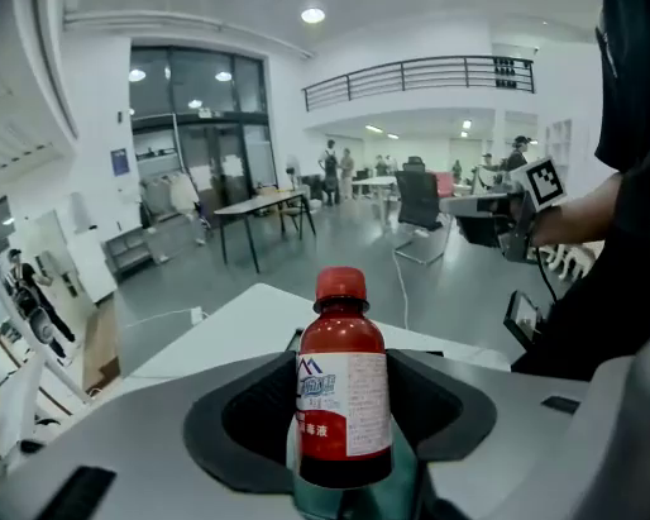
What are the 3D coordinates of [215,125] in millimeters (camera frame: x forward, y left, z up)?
(3708, 2664, 3181)

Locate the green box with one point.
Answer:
(398, 505)

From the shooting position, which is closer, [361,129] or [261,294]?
[261,294]

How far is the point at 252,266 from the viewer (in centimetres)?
237.4

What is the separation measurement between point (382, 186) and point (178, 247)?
149.14 inches

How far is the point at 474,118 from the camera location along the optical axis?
3171 mm

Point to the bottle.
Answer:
(342, 397)

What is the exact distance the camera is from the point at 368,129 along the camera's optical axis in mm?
5260

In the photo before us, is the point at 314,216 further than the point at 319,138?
No

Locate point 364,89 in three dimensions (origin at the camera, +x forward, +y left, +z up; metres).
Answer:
(3.983, -0.976, 4.553)

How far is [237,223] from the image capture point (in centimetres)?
450.6

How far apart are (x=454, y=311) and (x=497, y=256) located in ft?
4.173

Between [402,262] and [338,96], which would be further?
[338,96]

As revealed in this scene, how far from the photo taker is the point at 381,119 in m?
4.441

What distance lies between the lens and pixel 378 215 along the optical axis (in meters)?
3.607

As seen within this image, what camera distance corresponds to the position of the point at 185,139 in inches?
128.41

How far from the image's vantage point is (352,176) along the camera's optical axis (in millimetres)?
5221

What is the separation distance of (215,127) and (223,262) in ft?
11.803

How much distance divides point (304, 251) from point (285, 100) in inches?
203.11
